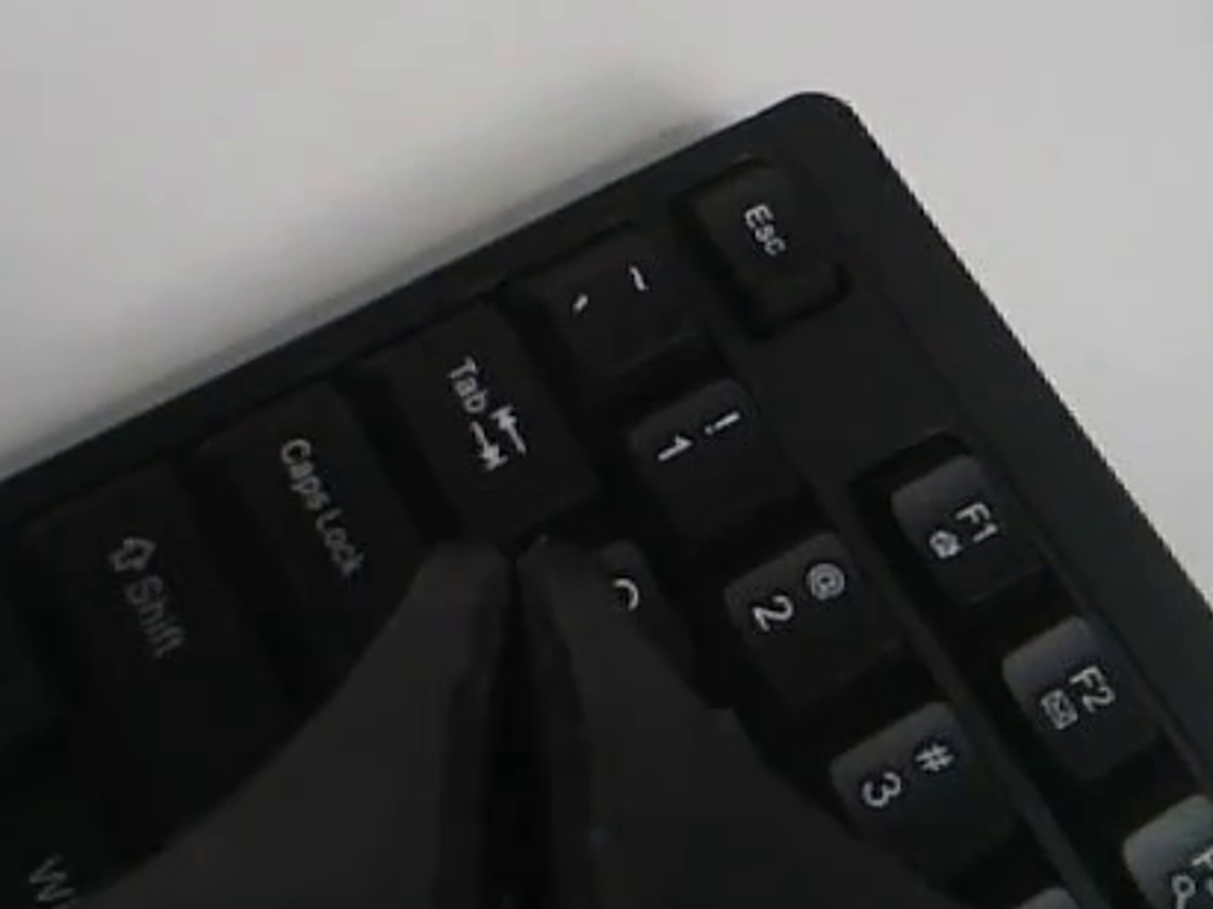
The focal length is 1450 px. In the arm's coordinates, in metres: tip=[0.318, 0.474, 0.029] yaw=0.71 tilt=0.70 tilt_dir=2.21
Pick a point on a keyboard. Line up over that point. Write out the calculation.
Keyboard: pixel (860, 231)
Spot straight below the gripper: (473, 753)
Offset right in the image ≈ 0.041 m
Offset up in the image ≈ 0.057 m
Image right, in the arm's axes = (cos(yaw), sin(yaw)) = (cos(0.71), sin(0.71)) = (0.758, 0.652)
Image up, in the arm's axes = (-sin(yaw), cos(yaw)) = (-0.652, 0.758)
Move = offset right * image right + offset up * image up = 0.041 * (0.758, 0.652) + 0.057 * (-0.652, 0.758) = (-0.006, 0.070) m
New position = tip + move = (0.318, 0.474) + (-0.006, 0.070) = (0.312, 0.544) m
Distance to move = sqrt((-0.006)^2 + 0.070^2) = 0.070 m
Lined up already (within 0.02 m)? 0.070 >= 0.02, so no
